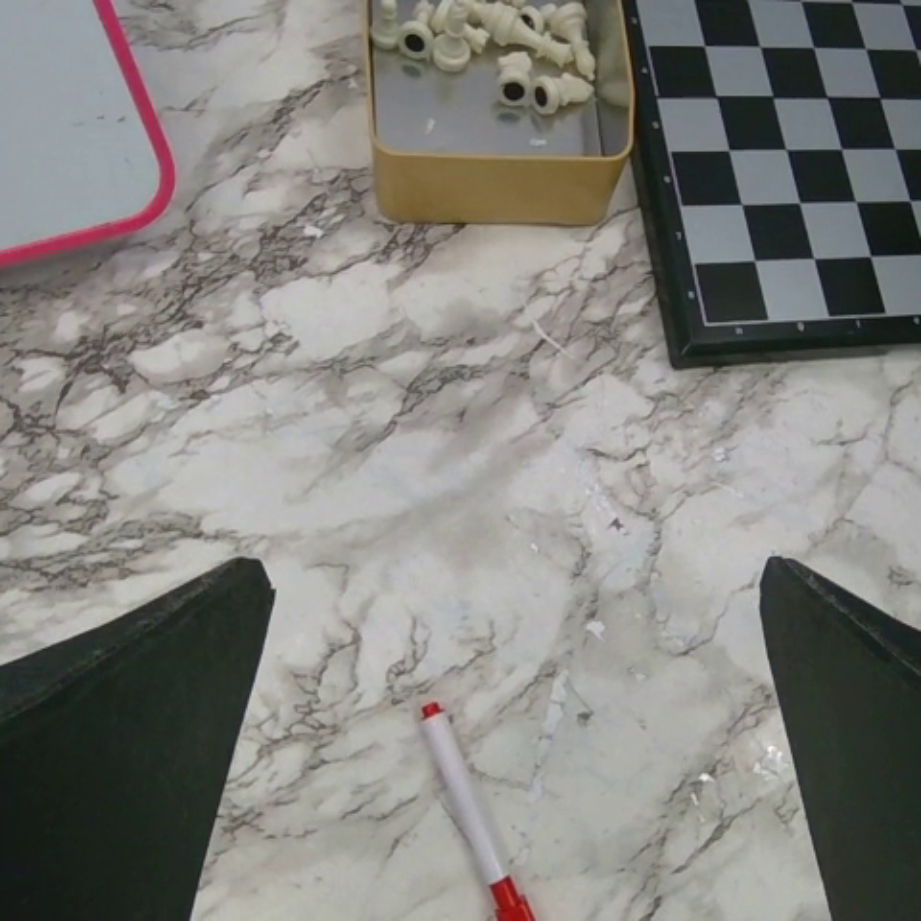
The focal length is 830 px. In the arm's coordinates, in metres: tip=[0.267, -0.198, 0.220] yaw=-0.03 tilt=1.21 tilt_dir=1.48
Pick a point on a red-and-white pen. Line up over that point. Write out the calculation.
Red-and-white pen: pixel (474, 829)
Where the gripper would land: (446, 680)
Offset right in the image: about 0.013 m
Offset up in the image: about -0.057 m
Image right, in the arm's axes = (cos(yaw), sin(yaw)) = (cos(-0.03), sin(-0.03)) = (1.000, -0.030)
Image up, in the arm's axes = (-sin(yaw), cos(yaw)) = (0.030, 1.000)
Move = offset right * image right + offset up * image up = 0.013 * (1.000, -0.030) + (-0.057) * (0.030, 1.000) = (0.011, -0.057) m
New position = tip + move = (0.267, -0.198) + (0.011, -0.057) = (0.278, -0.255) m
Distance to move = sqrt(0.011^2 + (-0.057)^2) = 0.058 m
Already lined up (within 0.02 m)? 0.058 >= 0.02, so no
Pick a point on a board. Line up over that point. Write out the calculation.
Board: pixel (887, 206)
Where the gripper would land: (446, 680)
Offset right in the image: about 0.216 m
Offset up in the image: about 0.238 m
Image right, in the arm's axes = (cos(yaw), sin(yaw)) = (cos(-0.03), sin(-0.03)) = (1.000, -0.030)
Image up, in the arm's axes = (-sin(yaw), cos(yaw)) = (0.030, 1.000)
Move = offset right * image right + offset up * image up = 0.216 * (1.000, -0.030) + 0.238 * (0.030, 1.000) = (0.223, 0.232) m
New position = tip + move = (0.267, -0.198) + (0.223, 0.232) = (0.490, 0.034) m
Distance to move = sqrt(0.223^2 + 0.232^2) = 0.322 m
Already lined up (within 0.02 m)? 0.322 >= 0.02, so no
